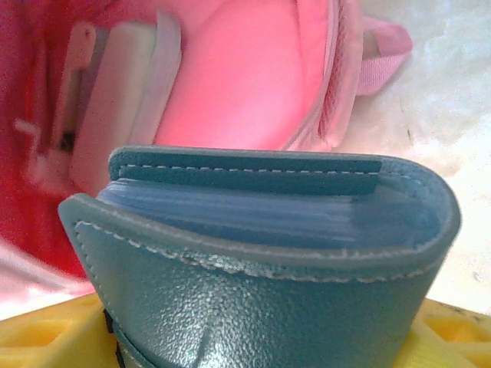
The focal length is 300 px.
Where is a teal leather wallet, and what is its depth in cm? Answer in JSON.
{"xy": [261, 261], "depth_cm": 4.8}
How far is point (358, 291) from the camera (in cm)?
5.0
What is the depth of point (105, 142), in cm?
30.3
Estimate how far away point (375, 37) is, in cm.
23.9
